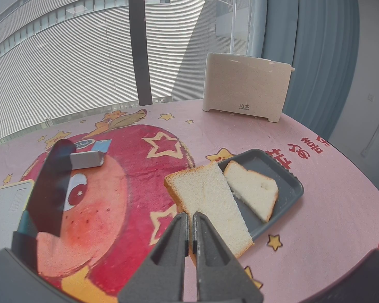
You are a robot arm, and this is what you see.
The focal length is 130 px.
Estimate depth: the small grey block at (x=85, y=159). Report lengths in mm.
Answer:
188 mm
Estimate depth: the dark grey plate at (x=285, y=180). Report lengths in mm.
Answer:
177 mm
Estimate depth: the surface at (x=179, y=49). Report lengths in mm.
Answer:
583 mm
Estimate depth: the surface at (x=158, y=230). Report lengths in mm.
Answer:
131 mm
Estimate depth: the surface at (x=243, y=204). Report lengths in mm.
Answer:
152 mm
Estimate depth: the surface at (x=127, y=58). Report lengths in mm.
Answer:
549 mm
